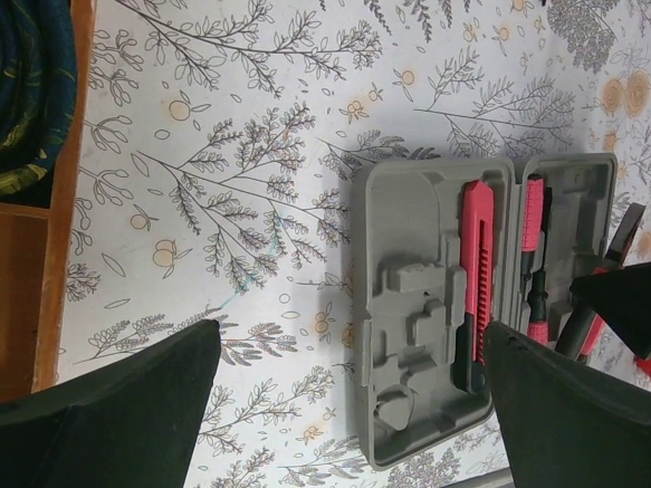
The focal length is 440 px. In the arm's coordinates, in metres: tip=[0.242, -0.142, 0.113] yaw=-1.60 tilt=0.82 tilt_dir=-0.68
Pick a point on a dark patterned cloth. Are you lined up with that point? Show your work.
Dark patterned cloth: pixel (38, 61)
Going straight down, the gripper lands at: (246, 266)
Offset right in the picture ≈ -0.078 m
Offset up in the picture ≈ 0.085 m
Picture right, in the arm's axes = (cos(yaw), sin(yaw)) = (cos(-1.60), sin(-1.60)) = (-0.029, -1.000)
Picture up, in the arm's axes = (-sin(yaw), cos(yaw)) = (1.000, -0.029)
Move = offset right · picture right + offset up · picture up = -0.078 · (-0.029, -1.000) + 0.085 · (1.000, -0.029) = (0.087, 0.076) m
Target = tip + move = (0.242, -0.142) + (0.087, 0.076) = (0.329, -0.066) m
Distance to move = √(0.087² + 0.076²) = 0.116 m
Lined up (within 0.02 m)? 0.116 ≥ 0.02, so no
